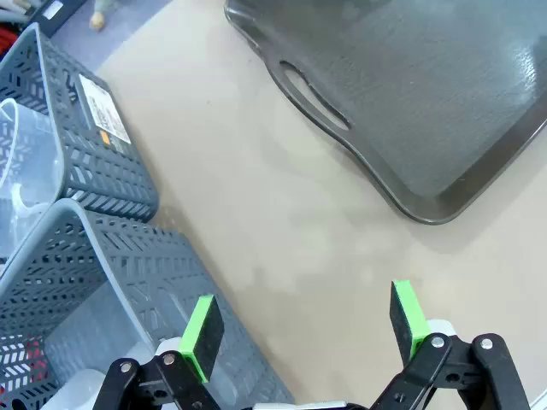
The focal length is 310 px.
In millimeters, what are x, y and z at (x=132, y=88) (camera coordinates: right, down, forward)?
(-160, -136, 305)

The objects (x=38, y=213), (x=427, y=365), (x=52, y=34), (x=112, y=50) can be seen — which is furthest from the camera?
(x=52, y=34)

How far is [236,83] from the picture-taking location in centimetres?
27.4

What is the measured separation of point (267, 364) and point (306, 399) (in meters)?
0.048

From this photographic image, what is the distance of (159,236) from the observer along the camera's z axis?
0.733ft

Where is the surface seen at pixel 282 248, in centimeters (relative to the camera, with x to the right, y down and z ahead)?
(0.5, 3.1, 25.0)

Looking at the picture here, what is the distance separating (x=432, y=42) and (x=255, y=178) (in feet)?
0.681

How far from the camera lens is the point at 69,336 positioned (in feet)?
0.946

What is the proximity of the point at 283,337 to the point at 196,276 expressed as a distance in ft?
0.288

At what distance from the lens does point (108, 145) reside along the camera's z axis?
0.232 meters

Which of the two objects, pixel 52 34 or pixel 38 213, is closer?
pixel 38 213

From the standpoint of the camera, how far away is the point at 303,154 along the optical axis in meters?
0.254

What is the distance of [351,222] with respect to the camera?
0.786 feet

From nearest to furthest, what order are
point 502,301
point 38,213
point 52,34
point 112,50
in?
point 502,301
point 38,213
point 112,50
point 52,34

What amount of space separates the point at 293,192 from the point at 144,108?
0.605 ft

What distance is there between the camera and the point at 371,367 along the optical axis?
22.4 cm

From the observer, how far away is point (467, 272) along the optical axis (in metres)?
0.214

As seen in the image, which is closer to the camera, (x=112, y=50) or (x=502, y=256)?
(x=502, y=256)

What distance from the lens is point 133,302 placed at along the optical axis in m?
0.139

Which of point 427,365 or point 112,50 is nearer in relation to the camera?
point 427,365

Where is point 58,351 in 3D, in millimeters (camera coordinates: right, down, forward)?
(-272, 177, 292)

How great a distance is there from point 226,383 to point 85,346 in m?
0.225
